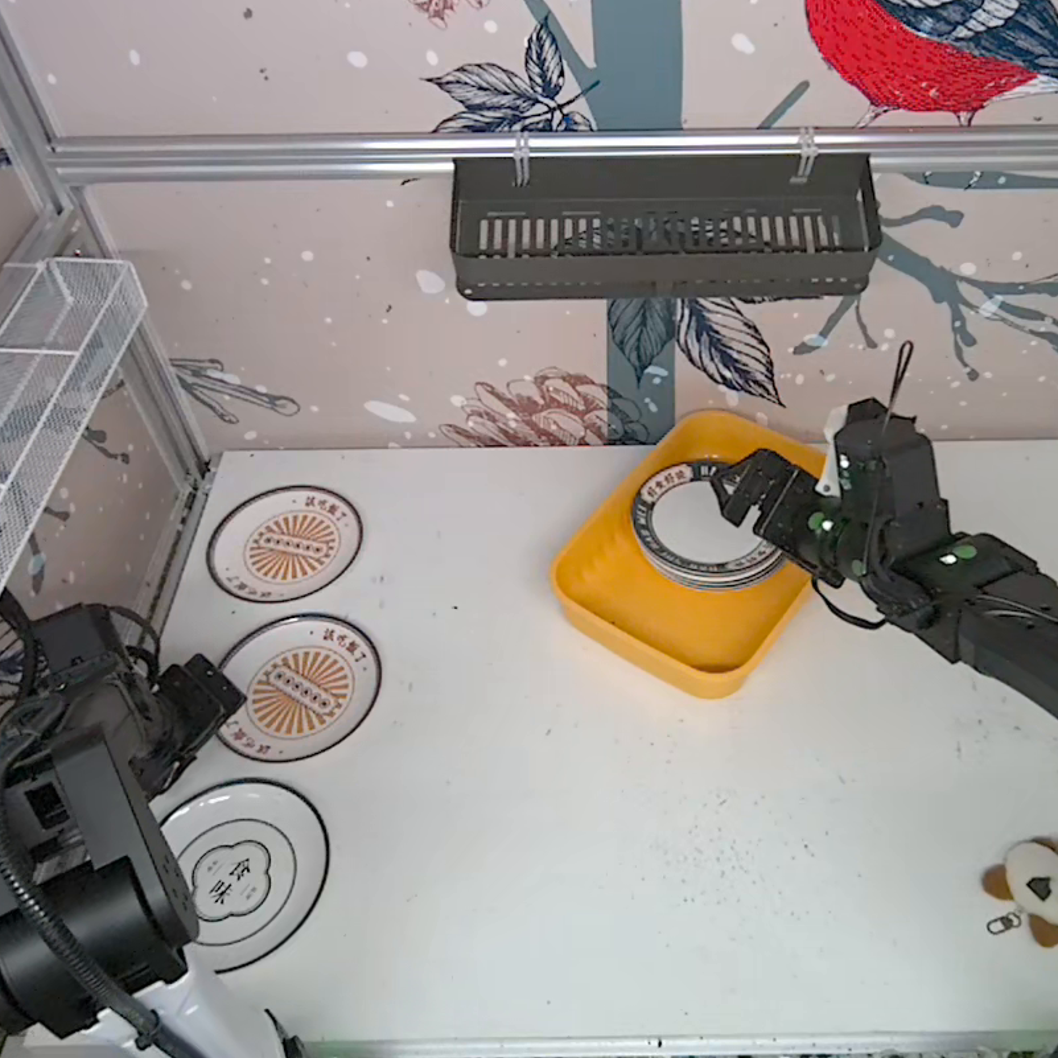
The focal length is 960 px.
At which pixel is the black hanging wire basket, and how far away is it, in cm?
(519, 229), 95.1 cm
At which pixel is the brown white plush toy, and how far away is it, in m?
(1049, 881), 0.844 m
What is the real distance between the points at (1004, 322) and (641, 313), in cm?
42.7
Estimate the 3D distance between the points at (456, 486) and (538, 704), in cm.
33.2
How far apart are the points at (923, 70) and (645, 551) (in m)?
0.553
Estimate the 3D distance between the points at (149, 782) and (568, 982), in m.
0.407
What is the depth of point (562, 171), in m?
0.937
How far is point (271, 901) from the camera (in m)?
0.866
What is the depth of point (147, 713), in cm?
71.2
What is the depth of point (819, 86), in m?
0.930
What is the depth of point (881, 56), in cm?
90.6
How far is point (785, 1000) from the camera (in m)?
0.820
